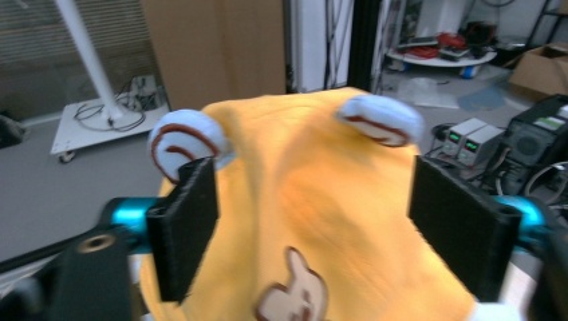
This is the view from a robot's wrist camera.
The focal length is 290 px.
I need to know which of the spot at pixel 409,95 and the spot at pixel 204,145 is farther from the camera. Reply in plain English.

Of the spot at pixel 409,95 and the spot at pixel 204,145, the one with the larger depth is the spot at pixel 409,95.

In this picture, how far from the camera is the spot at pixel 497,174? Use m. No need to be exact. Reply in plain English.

The camera is separated from the spot at pixel 497,174 by 1.4 m.

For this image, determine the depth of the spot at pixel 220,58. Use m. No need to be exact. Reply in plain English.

The image puts the spot at pixel 220,58 at a depth of 1.7 m.

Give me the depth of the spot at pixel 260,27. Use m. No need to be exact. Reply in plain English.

The depth of the spot at pixel 260,27 is 1.7 m.

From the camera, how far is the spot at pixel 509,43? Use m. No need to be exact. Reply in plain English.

Relative to the camera, the spot at pixel 509,43 sits at a depth of 2.5 m.

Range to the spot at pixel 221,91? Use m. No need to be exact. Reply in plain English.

From where the picture was taken, the spot at pixel 221,91 is about 1.8 m away.

